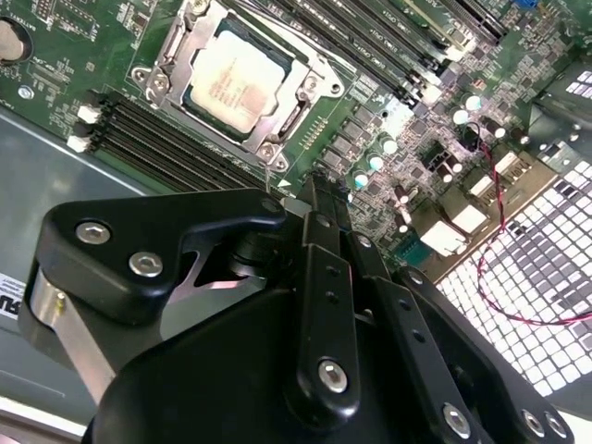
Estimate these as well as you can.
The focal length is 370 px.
Depth to the surface at (517,108), please. Give it in centimeters. Round it.
Answer: 21 centimetres
how far away is the surface at (490,313) from the surface at (517,108)
Give it in centimeters. Round it.
Answer: 12 centimetres
Looking at this photo, what's the depth of the surface at (121,294), in centimeters? Round it.
Answer: 7 centimetres
Is the surface at (187,135) nearer the camera than the surface at (537,249), or is it the reverse?
Answer: the surface at (537,249)
What distance separates the surface at (490,313) from the camera, in centimeters? Round it.
Answer: 18 centimetres
Need depth of the surface at (368,79) from the camera. Give it in centimeters. Round it.
Answer: 20 centimetres
